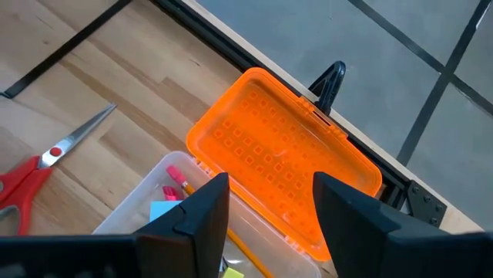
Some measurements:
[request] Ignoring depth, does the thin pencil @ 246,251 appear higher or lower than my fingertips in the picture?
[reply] Lower.
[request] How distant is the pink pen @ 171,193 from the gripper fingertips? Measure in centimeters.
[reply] 20.6 cm.
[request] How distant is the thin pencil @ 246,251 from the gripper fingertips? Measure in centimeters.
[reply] 21.6 cm.
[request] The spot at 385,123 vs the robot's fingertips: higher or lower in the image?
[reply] Higher.
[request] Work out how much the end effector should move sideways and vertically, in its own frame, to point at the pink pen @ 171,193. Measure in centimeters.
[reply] Left: 10.3 cm, down: 10.0 cm.
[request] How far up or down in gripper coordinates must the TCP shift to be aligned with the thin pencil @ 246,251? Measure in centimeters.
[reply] Down: 16.9 cm.
